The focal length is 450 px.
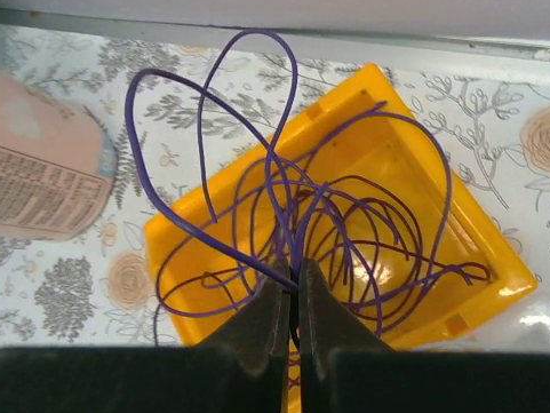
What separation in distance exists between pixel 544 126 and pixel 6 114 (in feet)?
1.008

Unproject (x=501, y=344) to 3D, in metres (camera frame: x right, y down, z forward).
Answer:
(0.086, 0.053, 0.164)

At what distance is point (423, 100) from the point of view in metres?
0.271

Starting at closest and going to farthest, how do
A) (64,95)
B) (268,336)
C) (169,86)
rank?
(268,336) < (169,86) < (64,95)

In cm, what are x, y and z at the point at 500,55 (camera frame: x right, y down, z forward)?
(14.0, -9.4, 27.1)

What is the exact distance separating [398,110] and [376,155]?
7.6cm

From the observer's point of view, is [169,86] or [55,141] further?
[169,86]

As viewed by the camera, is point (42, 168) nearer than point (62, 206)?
Yes

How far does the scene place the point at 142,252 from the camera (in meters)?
0.329

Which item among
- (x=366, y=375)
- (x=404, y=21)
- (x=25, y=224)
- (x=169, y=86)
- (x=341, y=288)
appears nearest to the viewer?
(x=366, y=375)

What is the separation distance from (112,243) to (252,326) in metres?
0.277

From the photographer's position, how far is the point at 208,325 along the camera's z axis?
26.2 cm

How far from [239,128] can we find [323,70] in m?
0.070

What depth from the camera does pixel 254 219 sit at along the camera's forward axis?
272 mm

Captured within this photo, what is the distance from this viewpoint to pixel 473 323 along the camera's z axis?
169 mm

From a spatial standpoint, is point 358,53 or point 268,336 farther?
point 358,53

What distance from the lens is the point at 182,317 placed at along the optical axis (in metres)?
0.258

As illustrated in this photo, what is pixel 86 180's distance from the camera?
323 millimetres

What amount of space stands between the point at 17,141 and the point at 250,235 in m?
0.148

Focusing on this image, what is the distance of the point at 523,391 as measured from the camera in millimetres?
31

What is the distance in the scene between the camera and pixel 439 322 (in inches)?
6.92

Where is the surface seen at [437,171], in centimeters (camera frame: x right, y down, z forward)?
(6.8, -1.5, 18.5)

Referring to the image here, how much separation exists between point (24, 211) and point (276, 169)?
0.176 meters
